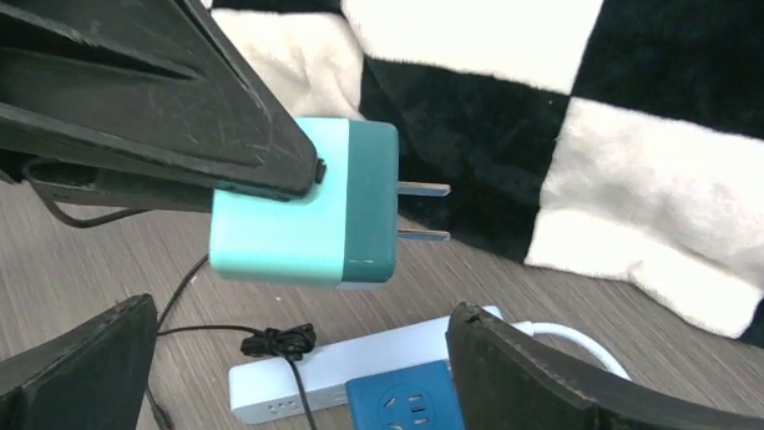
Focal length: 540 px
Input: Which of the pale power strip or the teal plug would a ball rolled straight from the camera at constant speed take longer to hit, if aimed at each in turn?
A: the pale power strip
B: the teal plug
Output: A: the pale power strip
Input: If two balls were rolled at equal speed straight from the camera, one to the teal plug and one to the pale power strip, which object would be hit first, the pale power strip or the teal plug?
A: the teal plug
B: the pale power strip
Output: A: the teal plug
